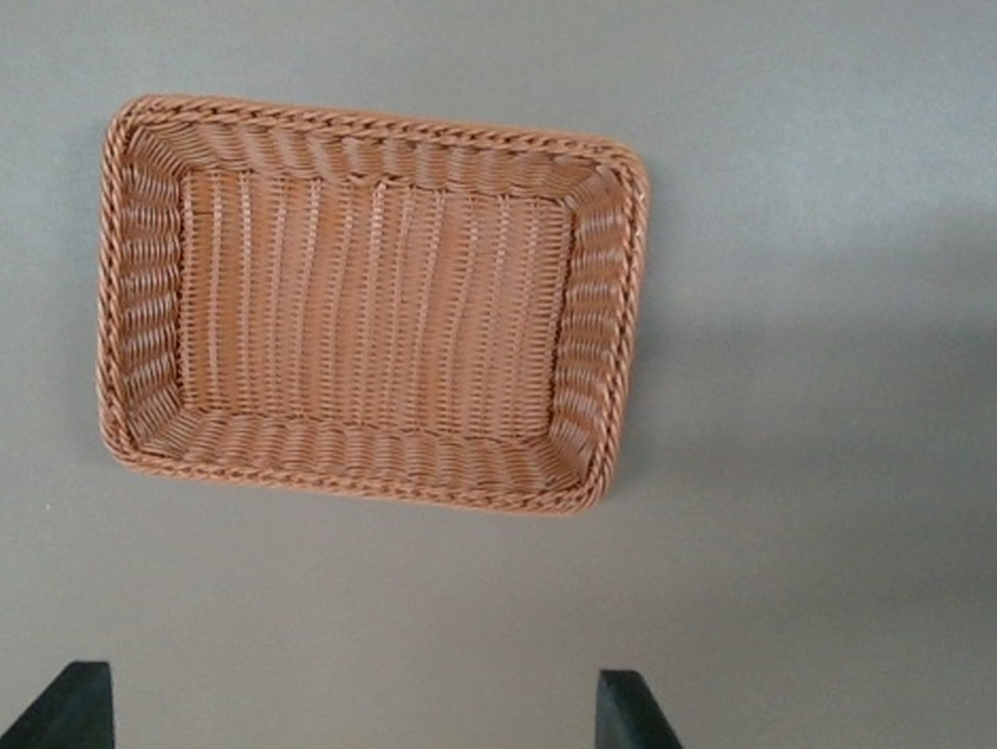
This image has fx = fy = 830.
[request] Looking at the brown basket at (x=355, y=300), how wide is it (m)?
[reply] 0.242
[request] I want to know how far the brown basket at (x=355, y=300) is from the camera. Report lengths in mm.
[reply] 586
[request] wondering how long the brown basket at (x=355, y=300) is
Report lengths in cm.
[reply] 34.7
